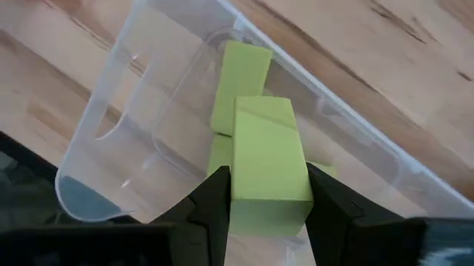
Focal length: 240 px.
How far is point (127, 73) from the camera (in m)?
0.184
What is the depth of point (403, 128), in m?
0.169
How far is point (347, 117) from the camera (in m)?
0.171
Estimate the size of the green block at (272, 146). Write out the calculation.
True size ≈ 6.5 cm
Edge pixels: (270, 235), (274, 98)
Apparent size = sqrt((274 - 270)^2 + (235 - 98)^2) = 137 px
